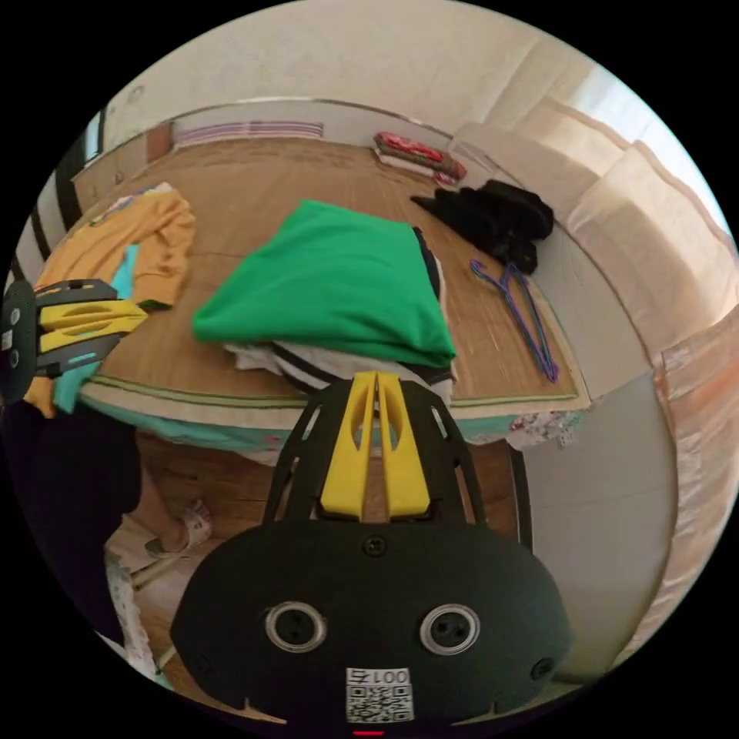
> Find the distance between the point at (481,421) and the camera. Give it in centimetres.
34.8 cm, roughly.
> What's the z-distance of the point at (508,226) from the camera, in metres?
The camera is 0.548 m from the point at (508,226).
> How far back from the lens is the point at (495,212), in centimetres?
Its depth is about 53.8 cm.
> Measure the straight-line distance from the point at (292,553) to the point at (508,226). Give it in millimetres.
Approximately 898 mm.
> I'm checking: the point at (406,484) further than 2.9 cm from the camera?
yes
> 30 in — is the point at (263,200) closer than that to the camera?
yes
